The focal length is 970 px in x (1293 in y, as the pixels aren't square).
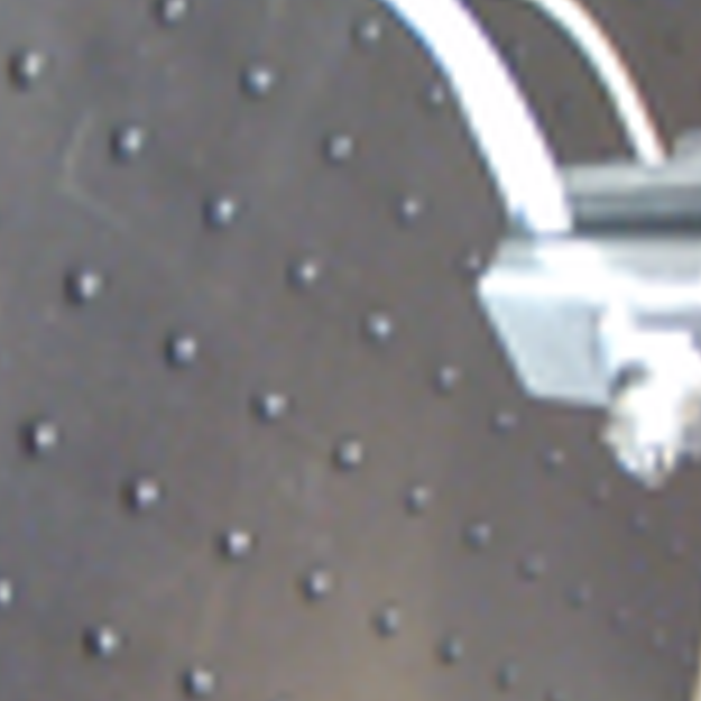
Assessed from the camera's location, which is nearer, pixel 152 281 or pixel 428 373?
pixel 152 281

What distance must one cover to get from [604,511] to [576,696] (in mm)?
45

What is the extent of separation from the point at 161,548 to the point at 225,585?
0.70 inches

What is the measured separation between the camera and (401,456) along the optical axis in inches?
9.67

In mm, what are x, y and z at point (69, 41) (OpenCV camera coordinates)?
(-58, -47, 188)

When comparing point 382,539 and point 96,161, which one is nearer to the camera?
point 96,161

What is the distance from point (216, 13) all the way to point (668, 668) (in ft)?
0.764

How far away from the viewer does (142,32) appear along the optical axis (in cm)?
19.9

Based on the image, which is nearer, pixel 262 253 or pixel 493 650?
pixel 262 253

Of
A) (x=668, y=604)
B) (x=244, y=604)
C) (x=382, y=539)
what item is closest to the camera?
(x=244, y=604)

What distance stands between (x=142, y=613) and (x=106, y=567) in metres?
0.012

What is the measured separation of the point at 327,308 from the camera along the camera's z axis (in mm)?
230

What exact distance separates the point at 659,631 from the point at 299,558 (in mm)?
157

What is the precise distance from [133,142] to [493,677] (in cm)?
15.1

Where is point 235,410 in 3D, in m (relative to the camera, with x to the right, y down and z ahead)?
(-0.026, 0.010, 0.215)

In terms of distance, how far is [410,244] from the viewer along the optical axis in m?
0.247

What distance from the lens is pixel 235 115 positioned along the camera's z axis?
214mm

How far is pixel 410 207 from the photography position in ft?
0.818

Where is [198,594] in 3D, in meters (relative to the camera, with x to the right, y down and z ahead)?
(-0.033, 0.041, 0.209)

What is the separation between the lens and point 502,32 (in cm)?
26.9

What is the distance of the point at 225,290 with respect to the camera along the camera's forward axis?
0.213m

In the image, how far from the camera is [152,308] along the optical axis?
202mm

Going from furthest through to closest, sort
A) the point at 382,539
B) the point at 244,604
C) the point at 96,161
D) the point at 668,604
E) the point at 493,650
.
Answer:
the point at 668,604 > the point at 493,650 > the point at 382,539 > the point at 244,604 > the point at 96,161
